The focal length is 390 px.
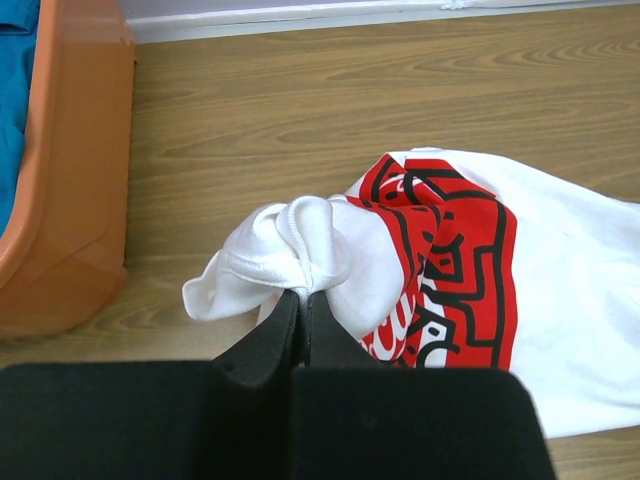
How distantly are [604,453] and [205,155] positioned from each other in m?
0.456

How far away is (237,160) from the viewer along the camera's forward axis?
0.402 m

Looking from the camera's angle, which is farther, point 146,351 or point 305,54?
point 305,54

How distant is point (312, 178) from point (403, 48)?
0.633 feet

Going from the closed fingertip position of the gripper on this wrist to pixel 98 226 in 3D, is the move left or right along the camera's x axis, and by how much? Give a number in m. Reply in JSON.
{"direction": "left", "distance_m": 0.165}

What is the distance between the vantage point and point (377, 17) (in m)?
0.456

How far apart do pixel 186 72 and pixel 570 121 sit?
0.424 metres

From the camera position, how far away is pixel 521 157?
0.406 meters

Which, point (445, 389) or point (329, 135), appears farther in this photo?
point (329, 135)

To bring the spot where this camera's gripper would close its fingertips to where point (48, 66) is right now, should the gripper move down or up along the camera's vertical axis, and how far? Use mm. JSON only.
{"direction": "up", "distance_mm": 126}

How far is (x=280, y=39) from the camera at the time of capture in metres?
0.445

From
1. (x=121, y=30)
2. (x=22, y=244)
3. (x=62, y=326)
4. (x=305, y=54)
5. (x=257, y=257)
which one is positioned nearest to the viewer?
(x=257, y=257)

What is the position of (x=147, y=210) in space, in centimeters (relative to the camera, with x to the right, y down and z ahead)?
(-17.3, -3.4, 38.6)

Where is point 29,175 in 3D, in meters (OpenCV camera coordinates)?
(-0.161, -0.038, 0.213)

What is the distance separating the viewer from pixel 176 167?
0.399m

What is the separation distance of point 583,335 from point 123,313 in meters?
0.423

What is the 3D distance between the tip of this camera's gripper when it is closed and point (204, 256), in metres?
0.248

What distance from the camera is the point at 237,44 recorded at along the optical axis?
443mm

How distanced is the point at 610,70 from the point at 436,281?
0.335m

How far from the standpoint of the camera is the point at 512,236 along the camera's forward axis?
13.80 inches

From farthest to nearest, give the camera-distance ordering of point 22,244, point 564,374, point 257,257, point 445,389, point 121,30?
1. point 121,30
2. point 564,374
3. point 22,244
4. point 257,257
5. point 445,389

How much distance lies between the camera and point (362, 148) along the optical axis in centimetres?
40.7

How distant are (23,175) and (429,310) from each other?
0.301m

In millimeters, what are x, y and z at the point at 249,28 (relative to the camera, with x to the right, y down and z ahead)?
(-85, -250, 449)

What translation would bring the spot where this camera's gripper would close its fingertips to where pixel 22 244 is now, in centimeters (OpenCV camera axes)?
(-15.4, -1.9, 5.8)

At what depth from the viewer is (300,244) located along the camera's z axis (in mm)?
140

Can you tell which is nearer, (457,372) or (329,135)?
(457,372)
